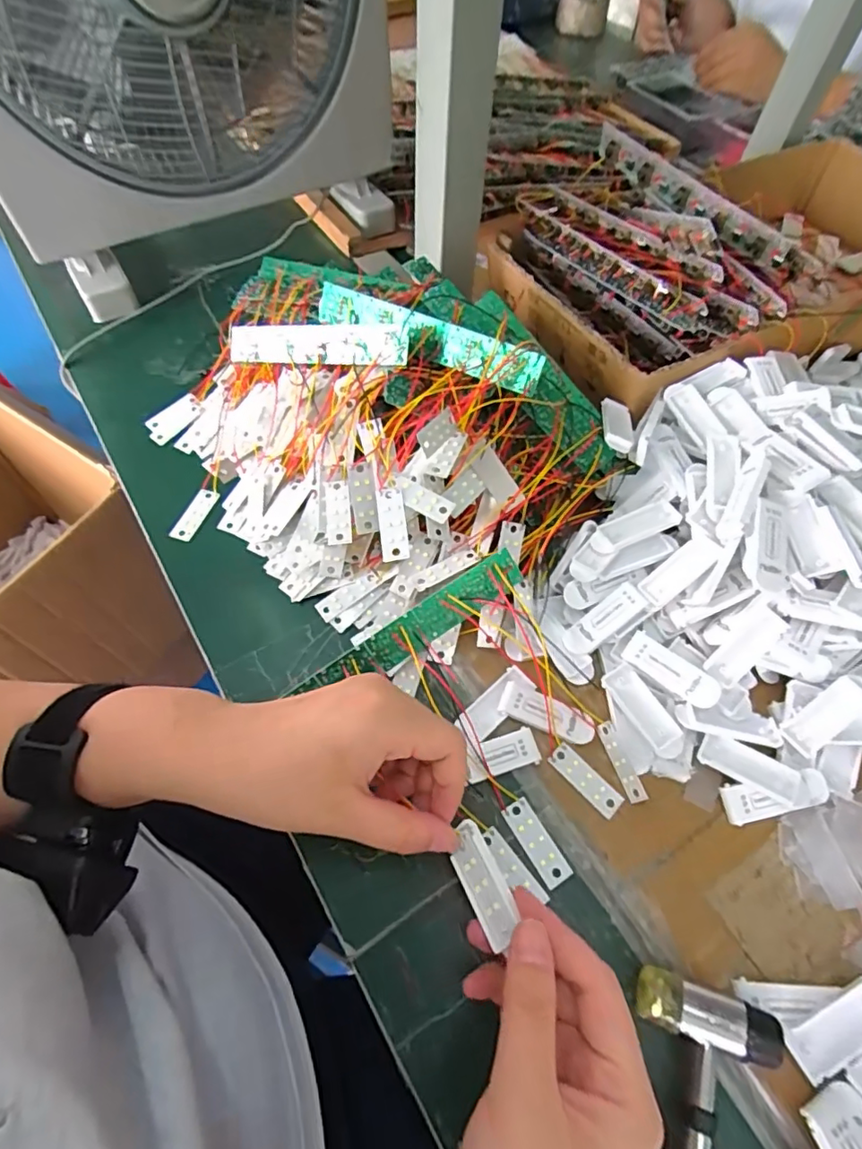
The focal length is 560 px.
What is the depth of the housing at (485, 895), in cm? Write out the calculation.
Endpoints: (457, 826), (510, 943)
Actual size ≈ 5.9 cm
Apparent size = √((510 − 457)² + (943 − 826)²) = 128 px
Distance = focal length × actual size ÷ apparent size = 560 × 5.9 ÷ 128 = 25.8 cm
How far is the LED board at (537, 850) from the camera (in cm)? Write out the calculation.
Endpoints: (511, 803), (563, 883)
Actual size ≈ 5.3 cm
Apparent size = √((563 − 511)² + (883 − 803)²) = 95 px
Distance = focal length × actual size ÷ apparent size = 560 × 5.3 ÷ 95 = 31.2 cm
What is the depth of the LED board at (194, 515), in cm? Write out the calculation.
Endpoints: (212, 490), (177, 541)
Actual size ≈ 4.7 cm
Apparent size = √((212 − 177)² + (541 − 490)²) = 62 px
Distance = focal length × actual size ÷ apparent size = 560 × 4.7 ÷ 62 = 42.5 cm
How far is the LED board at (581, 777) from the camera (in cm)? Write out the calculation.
Endpoints: (554, 750), (617, 811)
Actual size ≈ 5.1 cm
Apparent size = √((617 − 554)² + (811 − 750)²) = 88 px
Distance = focal length × actual size ÷ apparent size = 560 × 5.1 ÷ 88 = 32.5 cm
